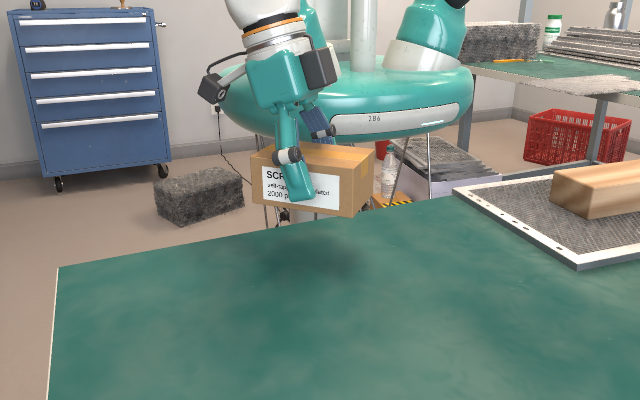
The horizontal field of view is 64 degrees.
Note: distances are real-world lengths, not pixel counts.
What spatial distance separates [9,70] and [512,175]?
2.842 metres

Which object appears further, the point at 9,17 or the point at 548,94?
the point at 548,94

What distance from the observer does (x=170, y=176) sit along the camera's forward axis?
10.312 feet

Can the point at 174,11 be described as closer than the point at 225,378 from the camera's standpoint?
No

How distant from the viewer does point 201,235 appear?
2.371 metres

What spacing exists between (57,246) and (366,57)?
1859mm

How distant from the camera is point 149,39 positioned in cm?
273.4

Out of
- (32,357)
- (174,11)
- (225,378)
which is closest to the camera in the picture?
(225,378)

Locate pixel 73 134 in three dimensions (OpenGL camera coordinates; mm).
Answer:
(-1326, 352, -2745)

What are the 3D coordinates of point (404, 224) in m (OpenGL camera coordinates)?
(0.108, -0.031, -0.650)

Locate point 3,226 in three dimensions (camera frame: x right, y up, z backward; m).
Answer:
(-1.536, -0.129, -2.477)

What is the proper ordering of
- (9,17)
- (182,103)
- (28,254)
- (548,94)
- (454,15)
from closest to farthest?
(454,15), (28,254), (9,17), (182,103), (548,94)

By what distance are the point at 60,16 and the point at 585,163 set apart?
9.322 ft

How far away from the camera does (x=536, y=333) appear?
1.447 feet

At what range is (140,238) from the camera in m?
2.346

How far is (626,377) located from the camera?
390mm

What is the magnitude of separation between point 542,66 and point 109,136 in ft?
7.215

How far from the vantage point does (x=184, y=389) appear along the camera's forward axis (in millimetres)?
381

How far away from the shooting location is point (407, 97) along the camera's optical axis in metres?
0.906

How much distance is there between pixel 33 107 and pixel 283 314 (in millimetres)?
2657

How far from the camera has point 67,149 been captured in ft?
9.049

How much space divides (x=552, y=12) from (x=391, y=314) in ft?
13.851

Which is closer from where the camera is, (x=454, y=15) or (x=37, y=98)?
(x=454, y=15)
